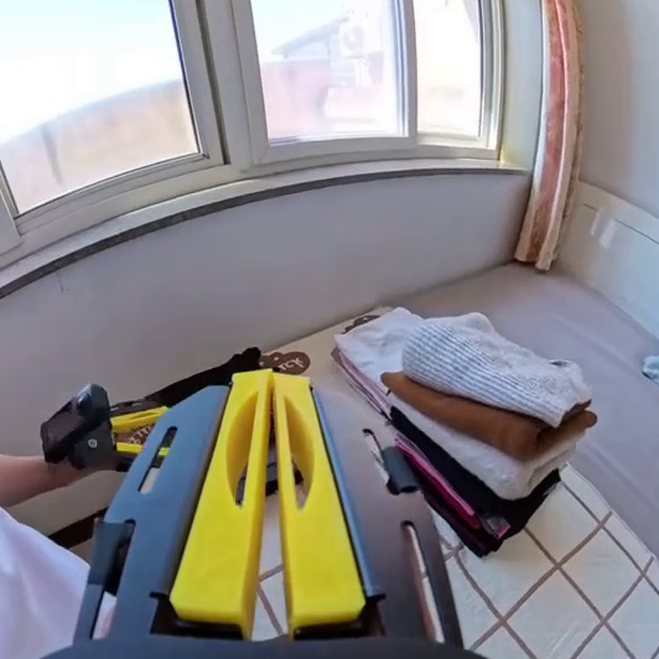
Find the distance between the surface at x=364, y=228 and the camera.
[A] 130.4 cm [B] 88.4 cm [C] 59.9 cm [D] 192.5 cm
A
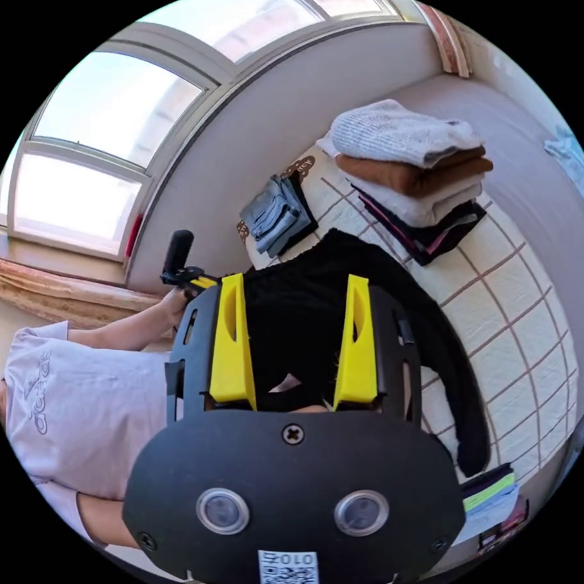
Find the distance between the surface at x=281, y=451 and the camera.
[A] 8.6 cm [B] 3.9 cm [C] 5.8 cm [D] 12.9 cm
B
